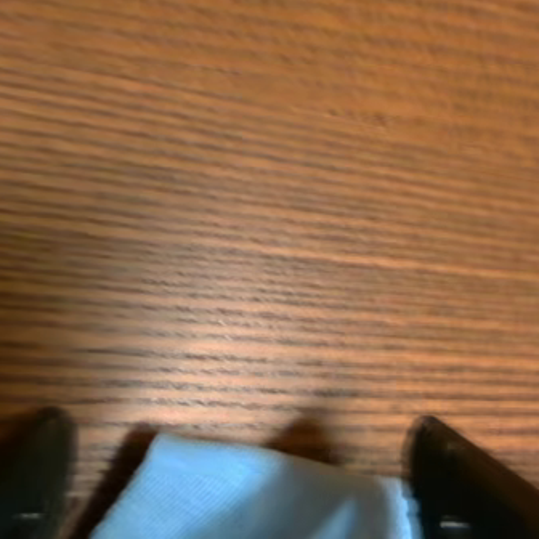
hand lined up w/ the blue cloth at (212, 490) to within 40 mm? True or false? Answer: true
